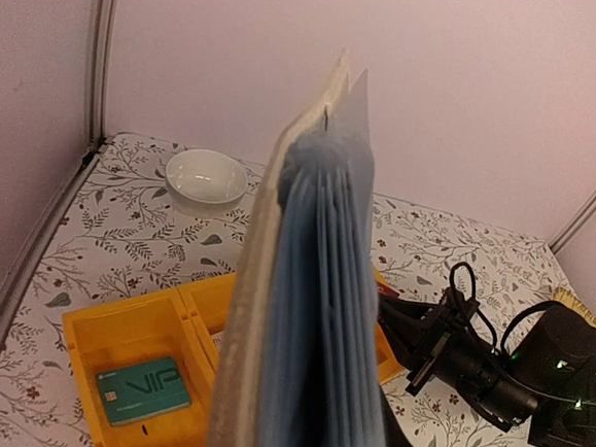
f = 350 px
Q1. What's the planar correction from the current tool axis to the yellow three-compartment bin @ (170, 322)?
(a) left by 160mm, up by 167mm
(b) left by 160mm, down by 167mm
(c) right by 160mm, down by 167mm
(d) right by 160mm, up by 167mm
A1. b

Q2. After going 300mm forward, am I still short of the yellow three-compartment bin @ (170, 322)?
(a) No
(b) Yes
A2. a

